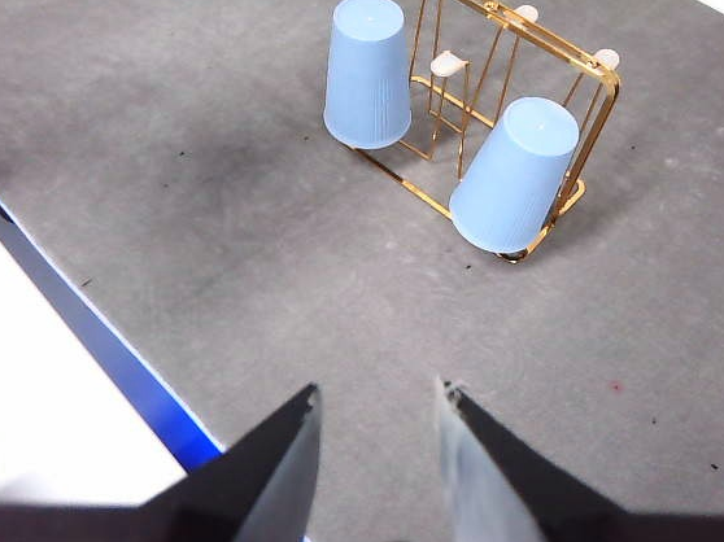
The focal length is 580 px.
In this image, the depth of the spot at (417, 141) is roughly 0.596 m.
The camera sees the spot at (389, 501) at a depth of 0.419 m.
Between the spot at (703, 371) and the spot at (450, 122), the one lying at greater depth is the spot at (450, 122).
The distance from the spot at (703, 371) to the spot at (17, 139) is 0.652 m.
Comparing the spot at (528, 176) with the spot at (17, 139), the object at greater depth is the spot at (17, 139).
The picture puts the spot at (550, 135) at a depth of 0.404 m.
